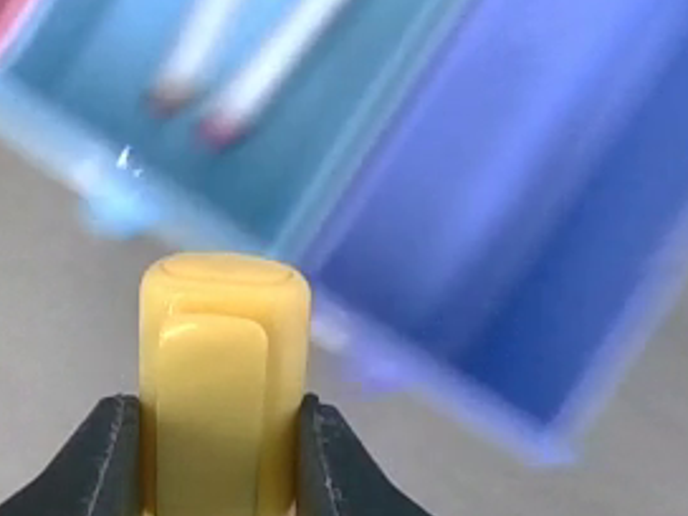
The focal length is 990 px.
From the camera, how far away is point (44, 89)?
269 millimetres

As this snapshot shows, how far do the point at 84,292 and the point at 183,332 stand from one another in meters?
0.166

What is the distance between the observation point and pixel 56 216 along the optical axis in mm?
279

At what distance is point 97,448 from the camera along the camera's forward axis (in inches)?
4.49

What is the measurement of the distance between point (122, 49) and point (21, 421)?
0.111 metres

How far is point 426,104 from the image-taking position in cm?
29.0

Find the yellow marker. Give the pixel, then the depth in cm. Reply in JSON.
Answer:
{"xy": [221, 454], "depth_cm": 13.2}

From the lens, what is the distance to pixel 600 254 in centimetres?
25.7

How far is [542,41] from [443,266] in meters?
0.071

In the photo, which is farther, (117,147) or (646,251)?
(117,147)

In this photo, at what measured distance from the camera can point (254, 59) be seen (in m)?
0.278

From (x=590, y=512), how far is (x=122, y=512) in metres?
0.241

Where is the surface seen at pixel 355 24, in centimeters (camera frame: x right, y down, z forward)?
(0.2, -6.6, 28.4)

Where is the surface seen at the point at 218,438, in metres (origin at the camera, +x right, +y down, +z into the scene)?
(-0.017, 0.024, 0.131)

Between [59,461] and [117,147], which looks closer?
[59,461]

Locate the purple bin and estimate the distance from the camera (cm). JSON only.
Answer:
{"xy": [646, 74], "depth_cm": 28.6}

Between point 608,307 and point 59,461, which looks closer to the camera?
point 59,461

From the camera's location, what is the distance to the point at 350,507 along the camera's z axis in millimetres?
99

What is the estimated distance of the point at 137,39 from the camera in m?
0.274
